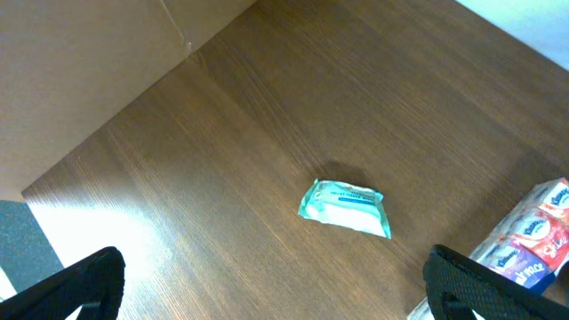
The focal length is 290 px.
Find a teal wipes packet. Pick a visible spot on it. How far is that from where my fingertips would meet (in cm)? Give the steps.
Where the fingertips would meet: at (282, 263), depth ≈ 9.5 cm
Teal wipes packet: at (339, 204), depth ≈ 39.1 cm
Forward = object depth - fingertip depth = 39.1 - 9.5 = 29.6 cm
Right of the fingertips ≈ 7.4 cm
Down from the fingertips ≈ 2.4 cm
Distance = √(forward² + right² + down²) = √(29.6² + 7.4² + 2.4²) = 30.6 cm
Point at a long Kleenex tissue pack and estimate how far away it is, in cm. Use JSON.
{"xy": [522, 252], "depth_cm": 34.1}
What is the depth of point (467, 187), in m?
0.426
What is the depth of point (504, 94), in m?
0.462
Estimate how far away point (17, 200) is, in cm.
49.6
